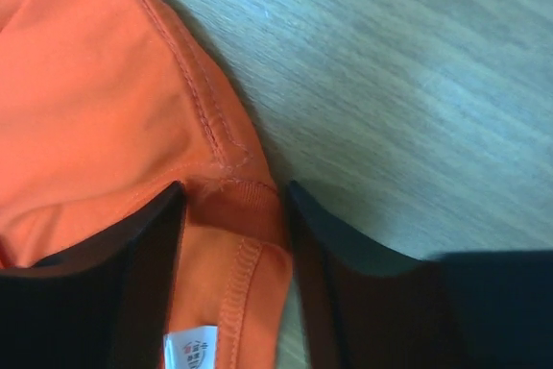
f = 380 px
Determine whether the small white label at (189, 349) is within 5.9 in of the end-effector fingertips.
Yes.
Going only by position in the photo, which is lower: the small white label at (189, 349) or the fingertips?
The small white label at (189, 349).
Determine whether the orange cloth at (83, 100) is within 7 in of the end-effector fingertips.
Yes.
